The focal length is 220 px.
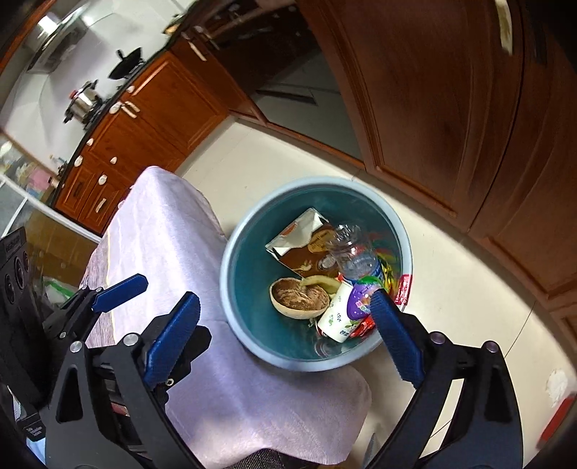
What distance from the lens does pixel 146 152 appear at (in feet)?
3.626

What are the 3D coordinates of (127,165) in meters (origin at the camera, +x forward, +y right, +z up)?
(1.063, -0.975, 0.414)

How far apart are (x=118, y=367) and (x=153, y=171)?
53.2 centimetres

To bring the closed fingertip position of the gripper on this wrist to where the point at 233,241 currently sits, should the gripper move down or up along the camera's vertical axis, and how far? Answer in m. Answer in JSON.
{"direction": "up", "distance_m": 0.026}

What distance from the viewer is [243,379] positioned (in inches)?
7.00

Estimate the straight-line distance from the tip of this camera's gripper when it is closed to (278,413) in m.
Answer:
0.134

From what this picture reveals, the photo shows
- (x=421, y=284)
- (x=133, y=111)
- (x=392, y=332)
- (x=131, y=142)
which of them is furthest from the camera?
(x=131, y=142)

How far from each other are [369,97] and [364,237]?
11.33 inches

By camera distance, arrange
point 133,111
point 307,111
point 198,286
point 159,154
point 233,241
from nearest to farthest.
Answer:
point 198,286 < point 233,241 < point 307,111 < point 133,111 < point 159,154

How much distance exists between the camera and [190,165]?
4.410 ft

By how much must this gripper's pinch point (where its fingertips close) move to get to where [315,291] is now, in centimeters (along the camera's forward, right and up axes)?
(24.4, 5.0, -6.4)

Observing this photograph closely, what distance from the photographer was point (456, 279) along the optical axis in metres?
0.468

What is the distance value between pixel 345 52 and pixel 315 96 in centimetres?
22.4

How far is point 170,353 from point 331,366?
0.526 ft

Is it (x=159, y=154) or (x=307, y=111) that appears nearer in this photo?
(x=307, y=111)

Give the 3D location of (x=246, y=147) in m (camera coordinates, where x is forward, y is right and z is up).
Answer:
(1.155, -0.219, 0.475)

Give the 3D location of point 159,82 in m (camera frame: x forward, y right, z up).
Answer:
(0.895, -0.719, 0.855)

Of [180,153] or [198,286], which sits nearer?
[198,286]

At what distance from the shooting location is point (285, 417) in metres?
0.154

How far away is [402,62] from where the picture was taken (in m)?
0.222

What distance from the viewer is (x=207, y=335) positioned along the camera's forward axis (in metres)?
0.108

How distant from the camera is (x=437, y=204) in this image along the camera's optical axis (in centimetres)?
45.8

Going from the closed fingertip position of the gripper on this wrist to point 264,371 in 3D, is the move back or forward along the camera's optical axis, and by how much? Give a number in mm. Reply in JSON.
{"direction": "forward", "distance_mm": 80}

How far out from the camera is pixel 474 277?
0.440m

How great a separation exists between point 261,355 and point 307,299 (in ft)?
0.561

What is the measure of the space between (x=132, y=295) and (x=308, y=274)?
28.5 cm

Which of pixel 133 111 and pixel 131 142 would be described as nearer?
pixel 133 111
